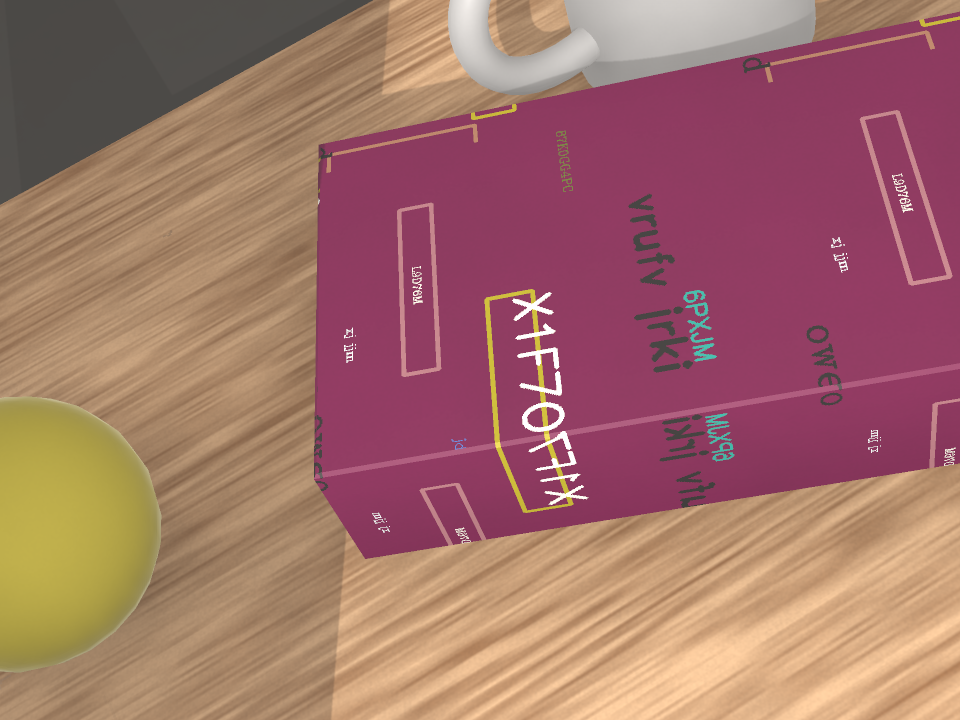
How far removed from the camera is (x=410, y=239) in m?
0.329

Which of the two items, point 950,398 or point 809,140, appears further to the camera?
point 809,140

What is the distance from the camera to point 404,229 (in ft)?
1.086

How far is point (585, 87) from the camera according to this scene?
15.69 inches

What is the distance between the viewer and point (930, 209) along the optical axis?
0.985 feet

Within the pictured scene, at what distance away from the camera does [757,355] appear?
289 millimetres

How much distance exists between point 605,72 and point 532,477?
13.3cm

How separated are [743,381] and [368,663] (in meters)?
0.103

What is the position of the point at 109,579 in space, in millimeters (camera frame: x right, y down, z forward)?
(-79, 47, 303)

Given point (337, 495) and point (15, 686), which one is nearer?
point (337, 495)

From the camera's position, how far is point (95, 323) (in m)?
0.390

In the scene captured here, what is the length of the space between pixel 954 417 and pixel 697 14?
123 mm

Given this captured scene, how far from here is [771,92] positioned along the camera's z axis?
0.329m

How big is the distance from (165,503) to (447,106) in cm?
13.9

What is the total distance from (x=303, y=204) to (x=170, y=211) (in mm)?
41

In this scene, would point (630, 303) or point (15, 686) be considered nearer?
point (630, 303)

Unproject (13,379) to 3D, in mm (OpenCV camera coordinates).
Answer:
(-126, 5, 385)

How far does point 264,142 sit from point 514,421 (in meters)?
0.160

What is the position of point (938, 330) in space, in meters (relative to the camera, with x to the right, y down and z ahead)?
(0.091, -0.006, 0.283)

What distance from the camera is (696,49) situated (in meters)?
0.363

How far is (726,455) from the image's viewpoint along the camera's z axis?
299mm
